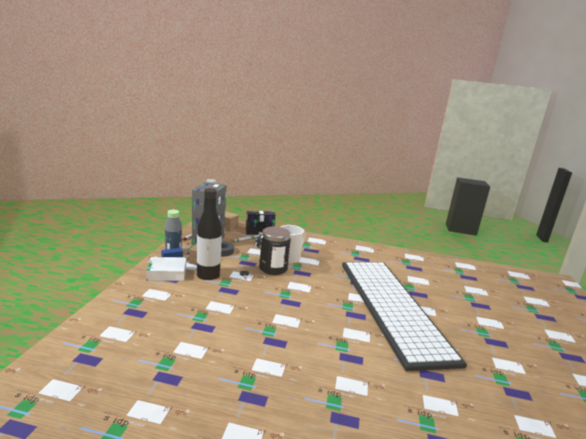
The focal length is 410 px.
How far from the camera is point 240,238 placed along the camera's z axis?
4.193ft

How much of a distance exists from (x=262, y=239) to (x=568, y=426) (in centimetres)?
73.3

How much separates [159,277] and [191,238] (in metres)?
0.270

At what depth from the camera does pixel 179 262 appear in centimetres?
105.6

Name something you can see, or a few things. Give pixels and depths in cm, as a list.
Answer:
- keyboard [402,320]: 92.7 cm
- jar [275,250]: 106.7 cm
- box [258,222]: 132.4 cm

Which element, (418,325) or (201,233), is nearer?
(418,325)

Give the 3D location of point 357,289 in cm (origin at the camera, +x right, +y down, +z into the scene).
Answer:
(16.6, 18.1, 106.0)

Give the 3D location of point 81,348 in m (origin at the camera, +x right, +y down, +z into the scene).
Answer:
(-0.395, 0.242, 0.766)

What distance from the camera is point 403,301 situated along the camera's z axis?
100.3 cm

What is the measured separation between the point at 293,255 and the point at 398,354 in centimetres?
43.8

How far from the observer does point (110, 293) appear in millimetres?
947

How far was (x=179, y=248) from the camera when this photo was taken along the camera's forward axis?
112.7 centimetres

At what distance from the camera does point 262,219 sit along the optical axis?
1.323m

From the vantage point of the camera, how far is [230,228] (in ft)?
4.382

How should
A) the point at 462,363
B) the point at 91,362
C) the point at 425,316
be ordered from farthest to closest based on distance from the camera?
the point at 425,316, the point at 462,363, the point at 91,362

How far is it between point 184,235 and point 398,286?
661mm

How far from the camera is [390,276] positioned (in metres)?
1.122
